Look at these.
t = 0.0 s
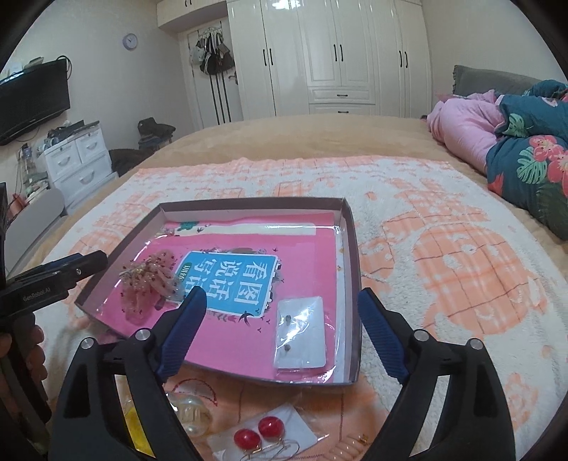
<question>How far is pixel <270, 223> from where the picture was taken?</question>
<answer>Around 30.4 cm</answer>
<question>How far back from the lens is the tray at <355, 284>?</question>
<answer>Around 17.4 cm</answer>
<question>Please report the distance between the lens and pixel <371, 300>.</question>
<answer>Around 9.5 cm</answer>
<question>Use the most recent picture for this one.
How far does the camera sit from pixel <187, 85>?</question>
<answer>Around 253.4 cm</answer>
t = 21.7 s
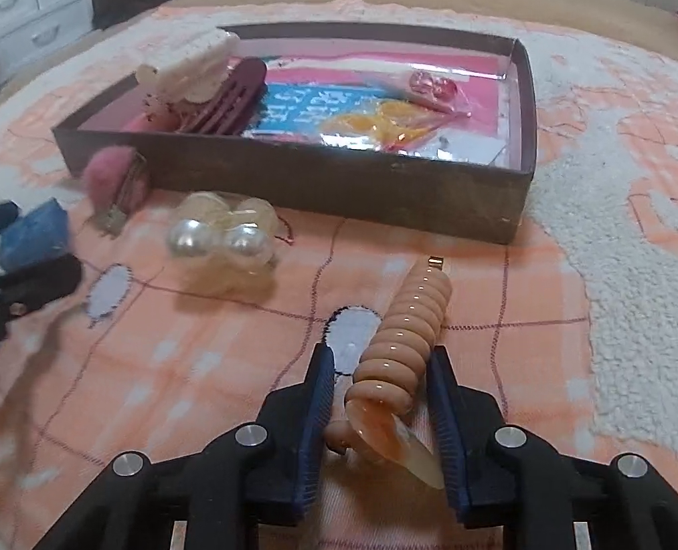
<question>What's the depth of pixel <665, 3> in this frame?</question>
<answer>Around 152.3 cm</answer>
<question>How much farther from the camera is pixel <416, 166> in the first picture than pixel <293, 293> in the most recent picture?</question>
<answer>29.3 cm</answer>
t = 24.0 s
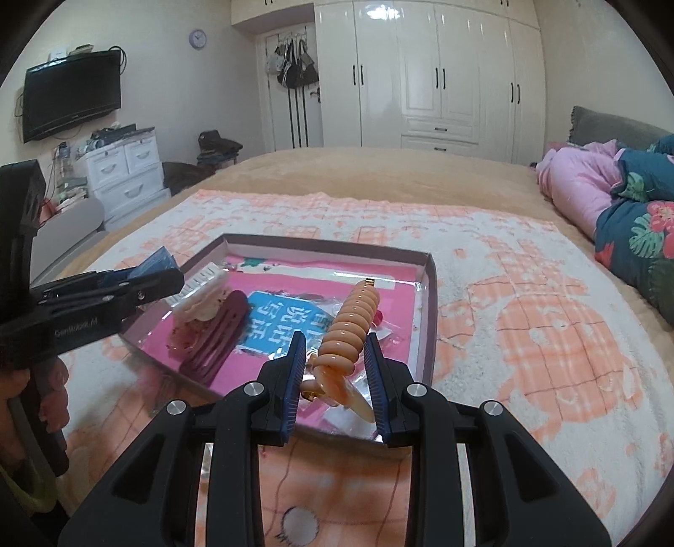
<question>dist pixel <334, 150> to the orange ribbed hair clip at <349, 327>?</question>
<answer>Around 143.7 cm</answer>
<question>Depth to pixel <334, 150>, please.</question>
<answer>Around 135.4 cm</answer>
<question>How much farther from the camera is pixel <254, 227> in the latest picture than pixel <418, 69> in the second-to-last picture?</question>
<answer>14.6 cm</answer>
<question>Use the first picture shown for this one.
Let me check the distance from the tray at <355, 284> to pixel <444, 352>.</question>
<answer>Around 11.8 cm</answer>
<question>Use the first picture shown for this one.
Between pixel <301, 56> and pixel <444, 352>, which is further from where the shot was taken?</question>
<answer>Pixel <301, 56></answer>
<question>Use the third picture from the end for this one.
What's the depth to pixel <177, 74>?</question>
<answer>Around 226.9 cm</answer>
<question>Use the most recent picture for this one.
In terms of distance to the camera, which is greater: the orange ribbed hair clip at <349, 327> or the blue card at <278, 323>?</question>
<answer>The blue card</answer>
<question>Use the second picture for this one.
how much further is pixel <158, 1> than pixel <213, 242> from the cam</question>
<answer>Around 124.7 cm</answer>
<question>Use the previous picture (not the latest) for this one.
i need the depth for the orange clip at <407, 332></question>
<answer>Around 11.7 cm</answer>
